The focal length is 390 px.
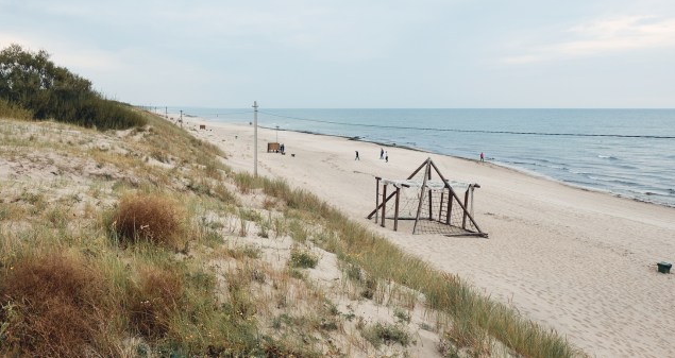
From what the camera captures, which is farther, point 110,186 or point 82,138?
point 82,138

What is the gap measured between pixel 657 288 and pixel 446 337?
32.3 feet

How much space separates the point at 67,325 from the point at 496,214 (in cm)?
1905

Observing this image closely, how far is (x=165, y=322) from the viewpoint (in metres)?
3.93

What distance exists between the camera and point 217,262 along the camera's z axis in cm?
551

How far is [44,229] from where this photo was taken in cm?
521

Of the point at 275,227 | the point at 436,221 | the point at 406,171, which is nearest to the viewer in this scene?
the point at 275,227

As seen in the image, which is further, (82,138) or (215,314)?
(82,138)

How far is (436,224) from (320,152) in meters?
30.0

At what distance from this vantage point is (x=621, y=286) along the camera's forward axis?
10.8 meters

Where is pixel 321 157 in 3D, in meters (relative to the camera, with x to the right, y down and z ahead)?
(-1.66, -2.22, 40.53)

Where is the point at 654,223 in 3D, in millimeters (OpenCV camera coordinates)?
(16101, 2272, 19667)

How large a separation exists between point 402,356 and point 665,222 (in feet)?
75.3

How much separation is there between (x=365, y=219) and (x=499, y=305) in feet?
32.7

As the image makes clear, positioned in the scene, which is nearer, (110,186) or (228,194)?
(110,186)

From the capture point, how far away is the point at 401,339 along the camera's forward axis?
461 cm

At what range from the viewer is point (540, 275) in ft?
36.4

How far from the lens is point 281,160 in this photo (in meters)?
33.3

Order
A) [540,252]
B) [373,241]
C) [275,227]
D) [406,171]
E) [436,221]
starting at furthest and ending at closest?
[406,171] > [436,221] > [540,252] > [373,241] > [275,227]

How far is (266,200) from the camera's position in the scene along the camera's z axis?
12246 mm

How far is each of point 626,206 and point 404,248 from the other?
19725mm

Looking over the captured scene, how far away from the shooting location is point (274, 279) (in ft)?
17.2

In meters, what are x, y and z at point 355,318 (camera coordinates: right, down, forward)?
(0.23, 1.74, 4.85)
